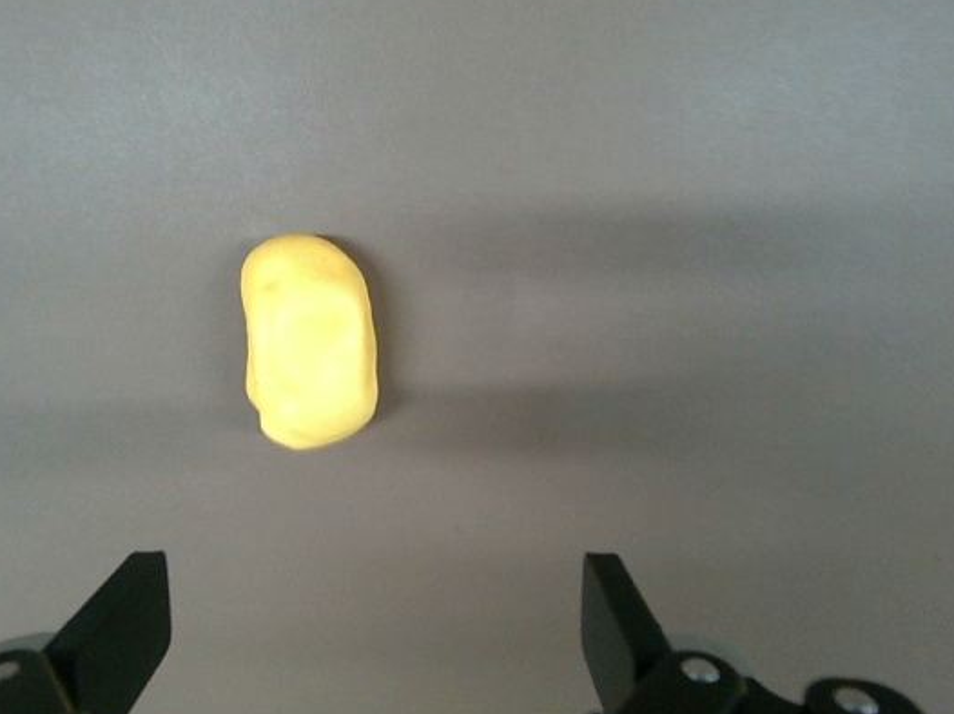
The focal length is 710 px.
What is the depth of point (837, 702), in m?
0.096
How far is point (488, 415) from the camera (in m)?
0.322
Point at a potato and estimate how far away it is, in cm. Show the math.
Location: (311, 341)
Opposite edges: (305, 235), (316, 449)
Size in pixels = sqrt((316 - 305)**2 + (449 - 235)**2) = 214 px
Real size ~ 8.6 cm
Depth = focal length * real size / size in pixels = 710 * 8.6 / 214 = 28.5 cm
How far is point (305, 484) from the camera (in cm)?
33.0
